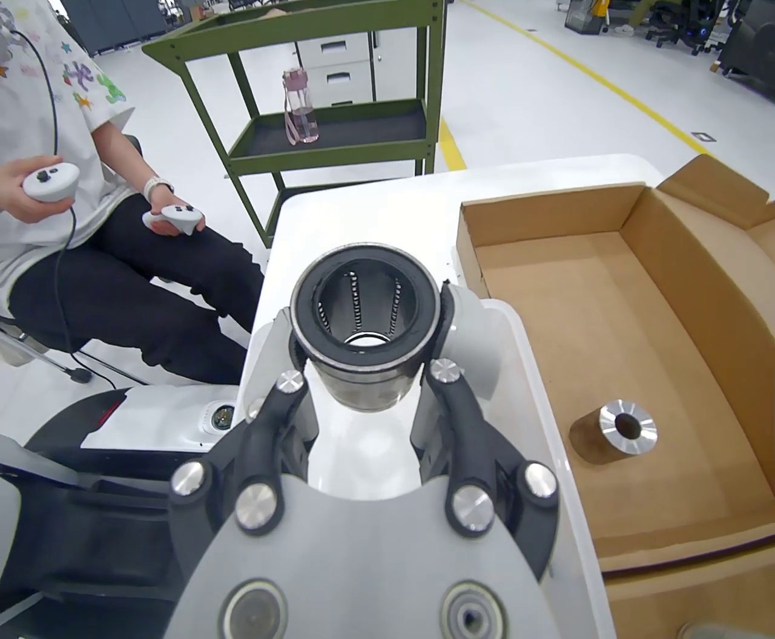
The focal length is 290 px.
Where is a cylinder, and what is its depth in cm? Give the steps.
Pixel: (617, 431)
Endpoints: (572, 445), (652, 419)
Size in pixels = √((652 − 572)² + (445 − 419)²) = 84 px
Real size ≈ 5.9 cm
Depth = focal length × real size / size in pixels = 290 × 5.9 / 84 = 20.4 cm
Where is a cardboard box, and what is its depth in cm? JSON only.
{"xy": [644, 296], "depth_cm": 29.1}
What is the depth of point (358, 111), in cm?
102.2
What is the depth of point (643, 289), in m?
0.296
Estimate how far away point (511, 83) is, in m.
2.037
